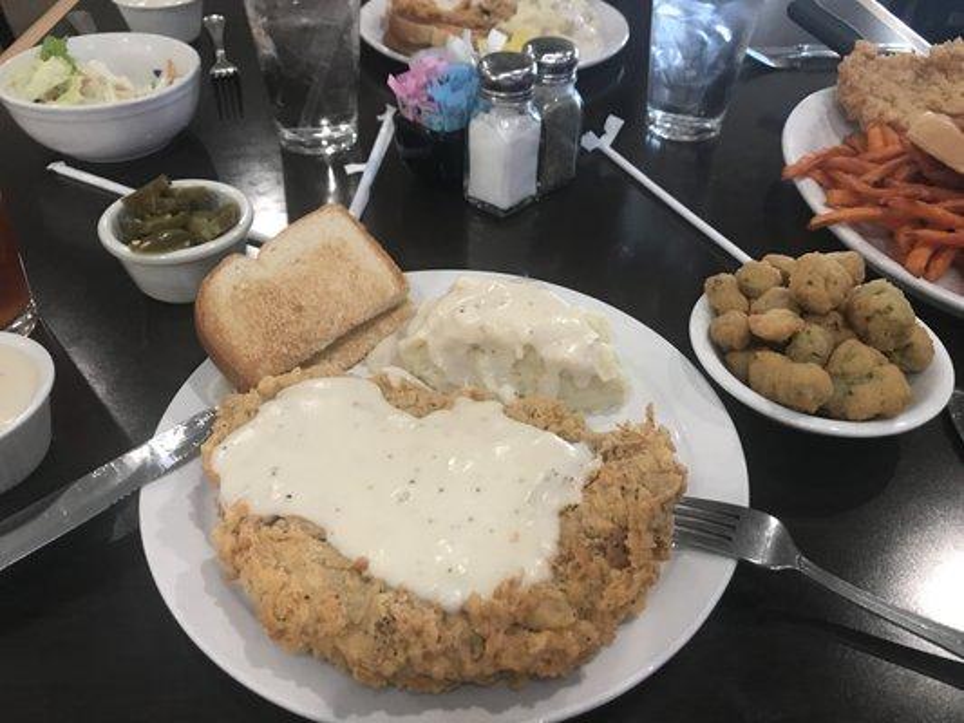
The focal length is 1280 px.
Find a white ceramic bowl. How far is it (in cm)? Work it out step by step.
Position in the image: (910, 418)
Endpoints: (700, 362), (941, 409)
Size in the image = √((941 - 700)² + (409 - 362)²) = 246 px
Real size ≈ 11.3 cm
Distance from the camera = focal length · real size / size in the image = 1280 · 11.3 / 246 = 58.8 cm
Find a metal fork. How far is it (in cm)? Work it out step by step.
Position in the image: (785, 555)
Endpoints: (677, 505), (963, 646)
Size in the image = √((963 - 677)² + (646 - 505)²) = 319 px
Real size ≈ 13.3 cm
Distance from the camera = focal length · real size / size in the image = 1280 · 13.3 / 319 = 53.4 cm
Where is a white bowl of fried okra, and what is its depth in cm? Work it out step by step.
Position in the image: (822, 346)
Endpoints: (697, 302), (952, 391)
Size in the image = √((952 - 697)² + (391 - 302)²) = 270 px
Real size ≈ 12.6 cm
Distance from the camera = focal length · real size / size in the image = 1280 · 12.6 / 270 = 59.7 cm
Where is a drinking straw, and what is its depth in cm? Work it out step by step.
Position in the image: (120, 188)
Endpoints: (47, 165), (270, 239)
Size in the image = √((270 - 47)² + (239 - 165)²) = 235 px
Real size ≈ 14.8 cm
Distance from the camera = focal length · real size / size in the image = 1280 · 14.8 / 235 = 80.6 cm
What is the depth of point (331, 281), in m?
0.664
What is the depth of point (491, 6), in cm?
94.9
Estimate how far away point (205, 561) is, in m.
0.533
